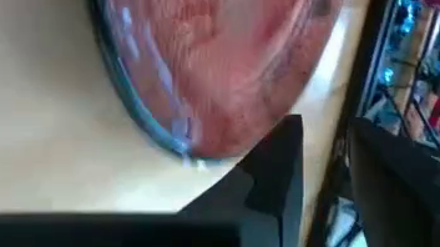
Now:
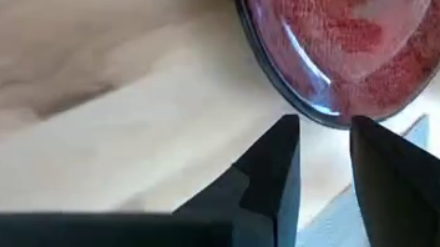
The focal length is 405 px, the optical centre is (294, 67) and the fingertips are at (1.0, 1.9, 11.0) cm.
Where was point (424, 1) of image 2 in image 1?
[282, 45]
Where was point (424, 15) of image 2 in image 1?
[280, 59]
